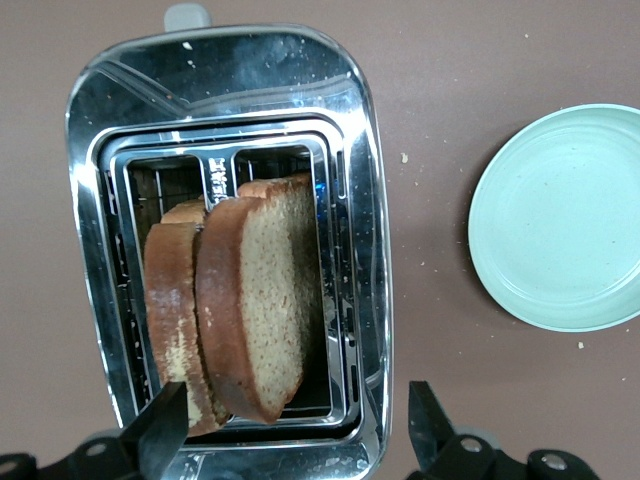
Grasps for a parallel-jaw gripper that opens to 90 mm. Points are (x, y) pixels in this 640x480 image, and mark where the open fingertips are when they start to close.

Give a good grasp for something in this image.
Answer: [[136, 300], [320, 286]]

